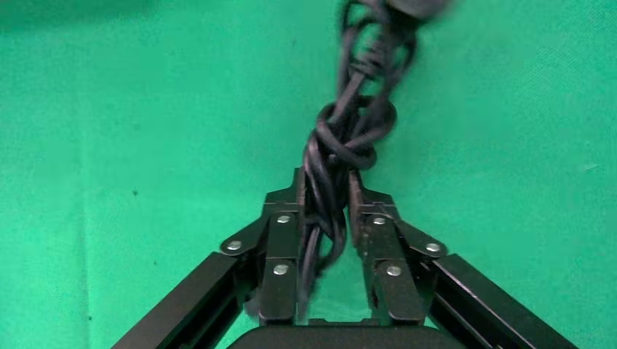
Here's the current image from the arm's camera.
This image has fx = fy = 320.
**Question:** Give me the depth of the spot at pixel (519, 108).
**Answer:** approximately 0.182m

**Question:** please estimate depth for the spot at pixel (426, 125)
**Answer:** approximately 0.190m

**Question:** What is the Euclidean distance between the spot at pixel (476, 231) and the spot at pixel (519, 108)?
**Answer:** approximately 0.076m

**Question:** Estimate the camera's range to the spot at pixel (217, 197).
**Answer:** approximately 0.214m

